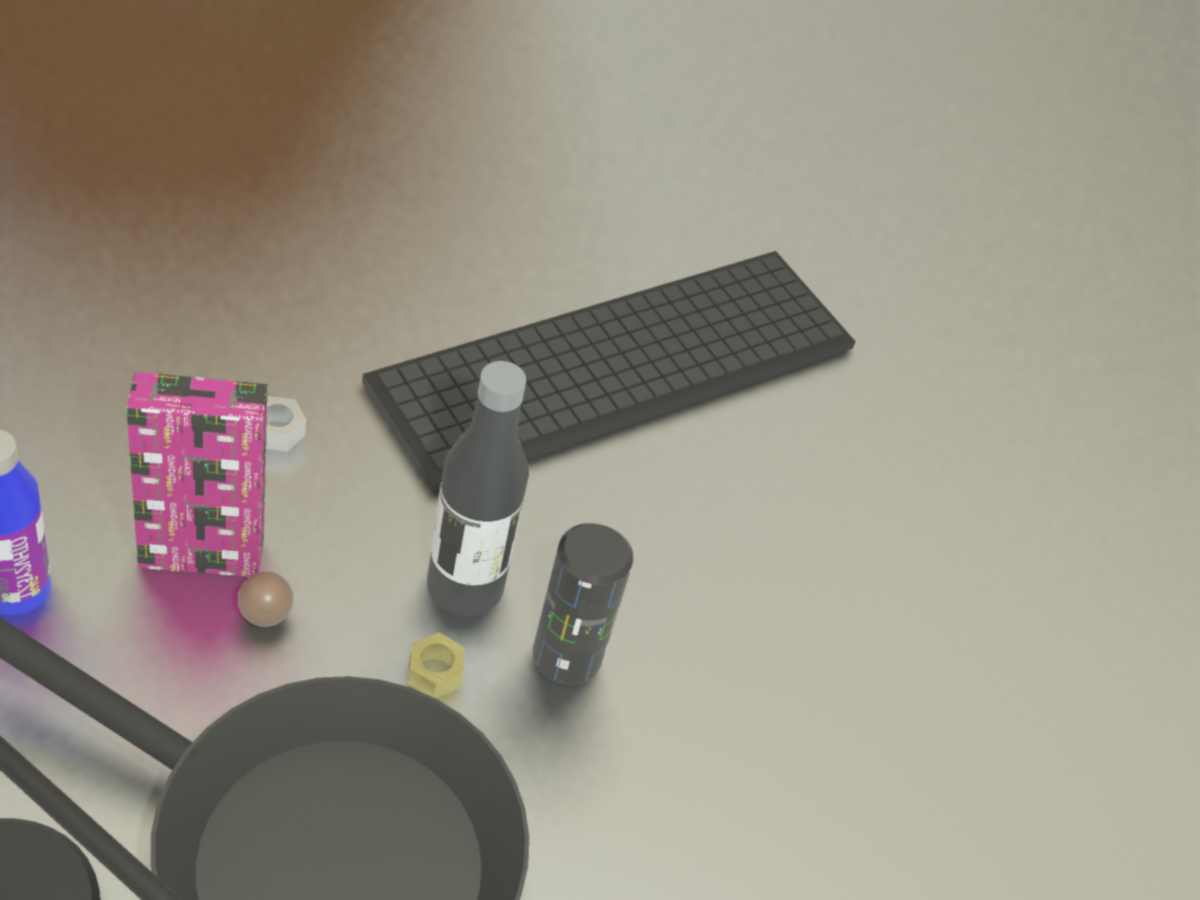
**Please report the distance between the lens and the nut at pixel (438, 651).**
approximately 46.1 inches

**What's the distance from my viewpoint to the ball at pixel (265, 598)?**
approximately 45.1 inches

**Which one is closer to the lens, the spot at (209, 763) or the spot at (121, 477), in this image?**
the spot at (209, 763)

**closer one? the can at pixel (582, 602) / the spot at (443, 438)**
the can at pixel (582, 602)

**Compute the depth of the spot at (703, 369) in camera coordinates.**
approximately 55.2 inches

**Depth reading at the spot at (227, 623)?**
approximately 46.0 inches

